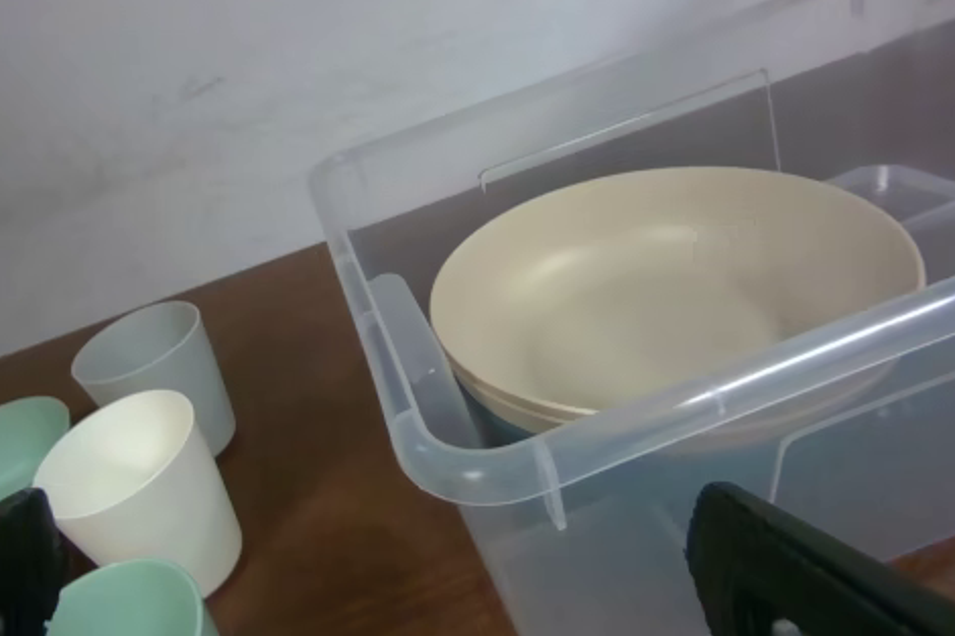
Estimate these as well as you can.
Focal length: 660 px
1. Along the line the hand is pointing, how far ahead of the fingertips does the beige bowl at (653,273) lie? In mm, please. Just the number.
269
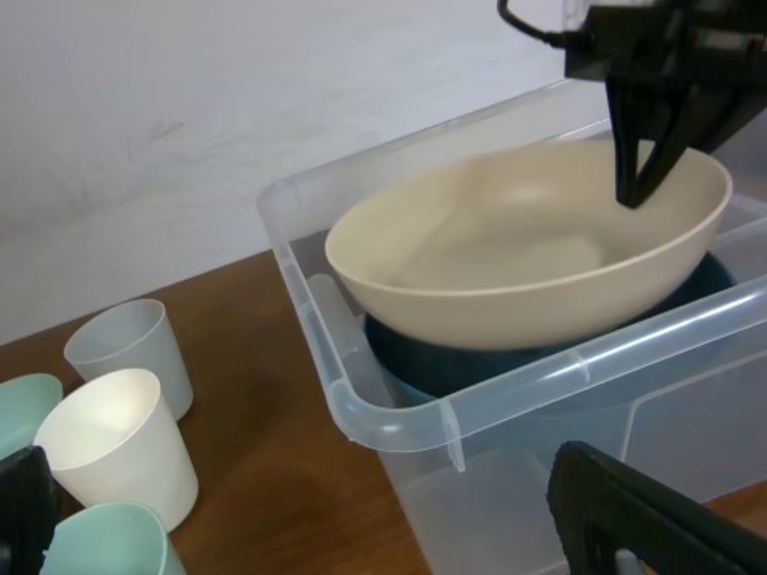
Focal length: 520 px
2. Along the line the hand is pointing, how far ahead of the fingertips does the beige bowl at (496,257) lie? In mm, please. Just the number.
231
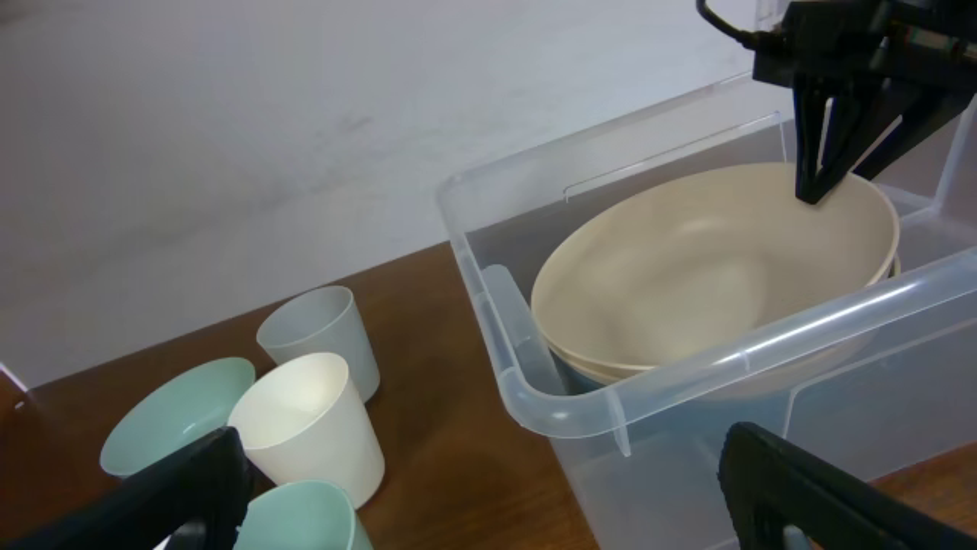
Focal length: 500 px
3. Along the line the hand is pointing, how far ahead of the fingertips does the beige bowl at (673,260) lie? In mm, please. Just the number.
265
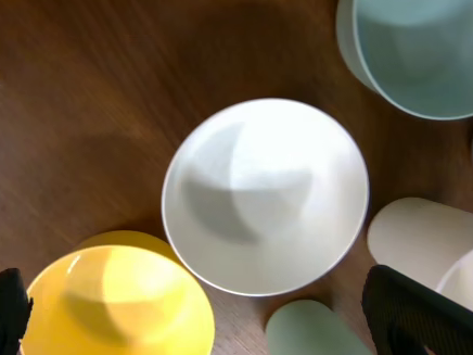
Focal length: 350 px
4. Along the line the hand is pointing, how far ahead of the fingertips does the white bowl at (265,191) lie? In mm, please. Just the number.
144
